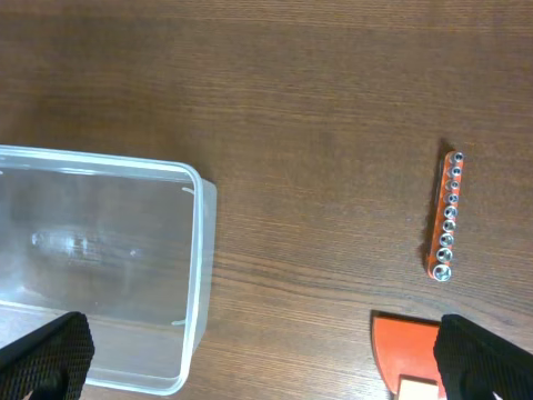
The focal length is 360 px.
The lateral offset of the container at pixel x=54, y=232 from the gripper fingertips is 0.232 metres to the left.
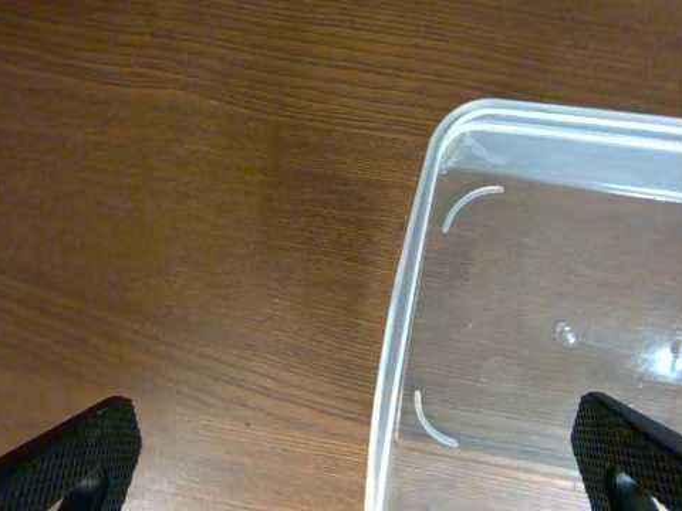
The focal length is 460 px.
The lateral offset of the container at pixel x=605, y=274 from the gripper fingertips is 0.133 metres to the right.
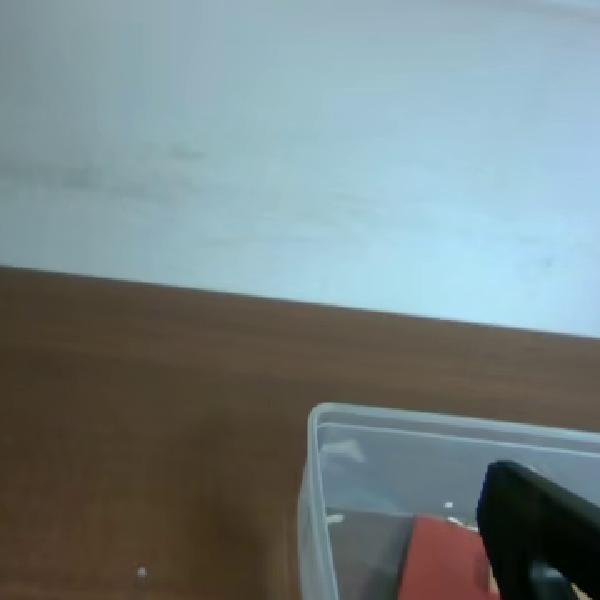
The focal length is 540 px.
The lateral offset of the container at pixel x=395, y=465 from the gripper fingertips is 0.125 metres to the right.
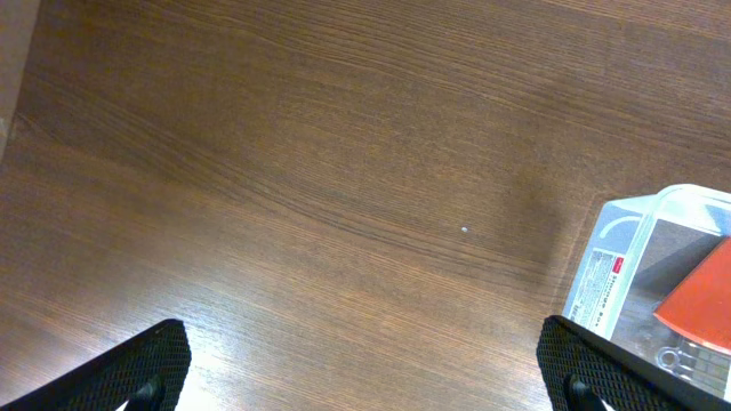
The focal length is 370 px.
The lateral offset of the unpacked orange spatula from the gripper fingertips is 0.277 metres to the right.
